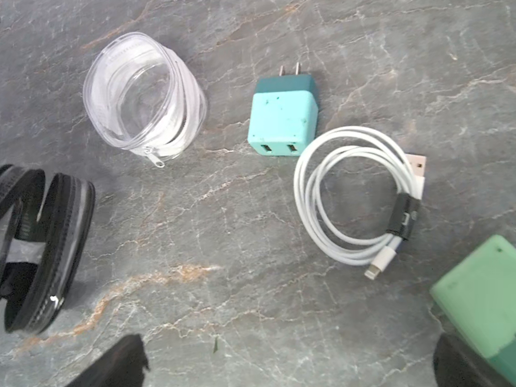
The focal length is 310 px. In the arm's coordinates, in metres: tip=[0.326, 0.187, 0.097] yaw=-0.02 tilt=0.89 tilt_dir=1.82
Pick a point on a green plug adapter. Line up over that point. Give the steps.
Green plug adapter: at (511, 307)
Going straight down, the gripper lands at: (336, 337)
Offset right in the picture ≈ 0.080 m
Offset up in the picture ≈ 0.015 m
Picture right, in the arm's axes = (cos(yaw), sin(yaw)) = (cos(-0.02), sin(-0.02)) = (1.000, -0.020)
Picture up, in the arm's axes = (-sin(yaw), cos(yaw)) = (0.020, 1.000)
Move = offset right × picture right + offset up × picture up = 0.080 × (1.000, -0.020) + 0.015 × (0.020, 1.000) = (0.080, 0.013) m
Goal = tip + move = (0.326, 0.187) + (0.080, 0.013) = (0.406, 0.200) m
Distance to move = √(0.080² + 0.013²) = 0.081 m
Lined up to begin with (within 0.02 m)? 0.081 ≥ 0.02, so no
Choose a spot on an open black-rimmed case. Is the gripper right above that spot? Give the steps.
Open black-rimmed case: at (2, 250)
Going straight down, the gripper lands at: (336, 337)
Offset right in the picture ≈ -0.170 m
Offset up in the picture ≈ 0.041 m
Picture right, in the arm's axes = (cos(yaw), sin(yaw)) = (cos(-0.02), sin(-0.02)) = (1.000, -0.020)
Picture up, in the arm's axes = (-sin(yaw), cos(yaw)) = (0.020, 1.000)
Move = offset right × picture right + offset up × picture up = -0.170 × (1.000, -0.020) + 0.041 × (0.020, 1.000) = (-0.169, 0.044) m
Goal = tip + move = (0.326, 0.187) + (-0.169, 0.044) = (0.157, 0.231) m
Distance to move = √((-0.169)² + 0.044²) = 0.175 m
Lined up (within 0.02 m)? 0.175 ≥ 0.02, so no
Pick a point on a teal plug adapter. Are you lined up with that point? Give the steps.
Teal plug adapter: at (285, 116)
Going straight down, the gripper lands at: (336, 337)
Offset right in the picture ≈ -0.021 m
Offset up in the picture ≈ 0.121 m
Picture right, in the arm's axes = (cos(yaw), sin(yaw)) = (cos(-0.02), sin(-0.02)) = (1.000, -0.020)
Picture up, in the arm's axes = (-sin(yaw), cos(yaw)) = (0.020, 1.000)
Move = offset right × picture right + offset up × picture up = -0.021 × (1.000, -0.020) + 0.121 × (0.020, 1.000) = (-0.019, 0.121) m
Goal = tip + move = (0.326, 0.187) + (-0.019, 0.121) = (0.307, 0.308) m
Distance to move = √((-0.019)² + 0.121²) = 0.122 m
Lined up (within 0.02 m)? 0.122 ≥ 0.02, so no
